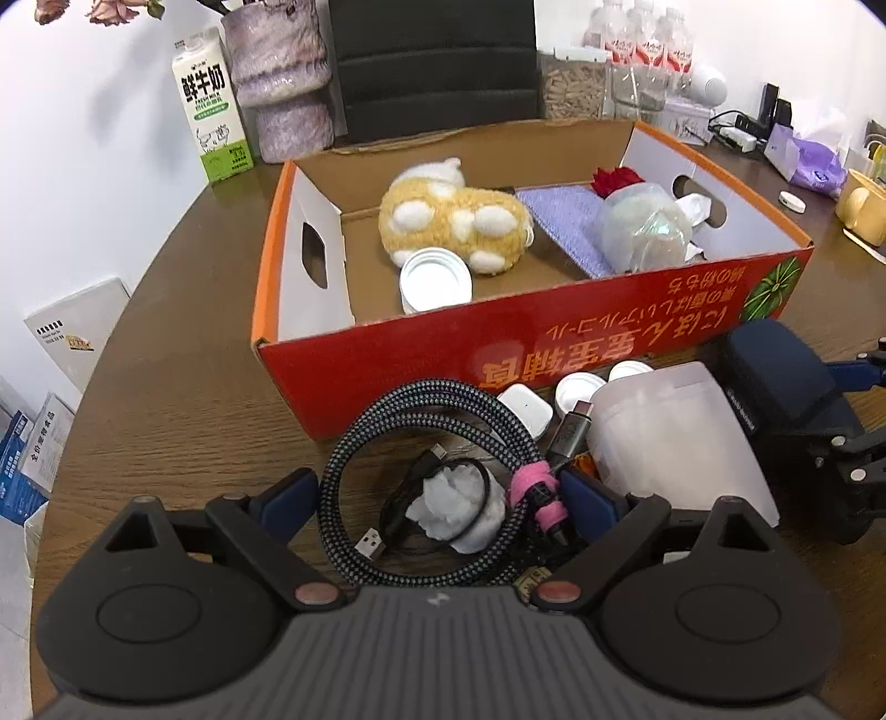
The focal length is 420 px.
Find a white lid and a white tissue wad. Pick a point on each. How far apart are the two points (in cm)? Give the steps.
White lid: pixel (434, 279), depth ≈ 23.1 cm
White tissue wad: pixel (459, 507), depth ≈ 15.1 cm
Gap in the image plane ≈ 10.4 cm
Depth gap = 23.1 - 15.1 = 8.0 cm
Straight-line distance = sqrt(gap in the image plane^2 + depth gap^2) = sqrt(10.4^2 + 8.0^2) = 13.1 cm
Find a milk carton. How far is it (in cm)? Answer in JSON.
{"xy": [210, 105], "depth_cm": 41.2}
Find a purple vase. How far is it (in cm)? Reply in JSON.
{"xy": [279, 77], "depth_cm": 38.9}
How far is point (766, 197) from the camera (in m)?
0.371
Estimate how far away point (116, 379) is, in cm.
25.0
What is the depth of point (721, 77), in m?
0.447
